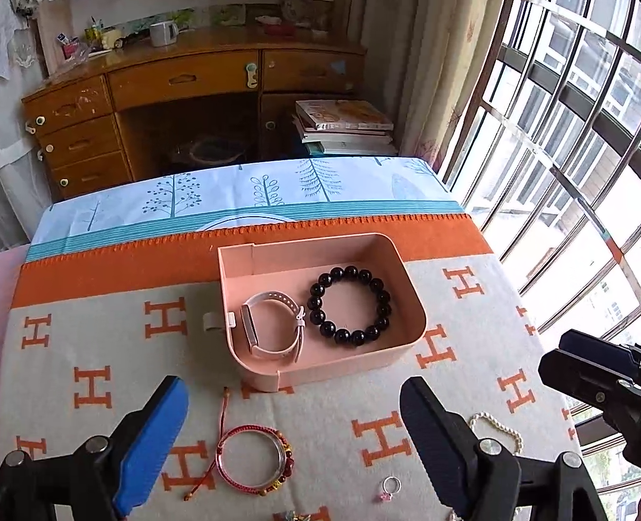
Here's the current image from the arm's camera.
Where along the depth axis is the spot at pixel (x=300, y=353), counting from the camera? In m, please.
0.27 m.
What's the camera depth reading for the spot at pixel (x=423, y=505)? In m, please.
0.20 m.
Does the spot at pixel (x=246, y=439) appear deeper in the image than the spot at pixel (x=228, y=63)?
No.
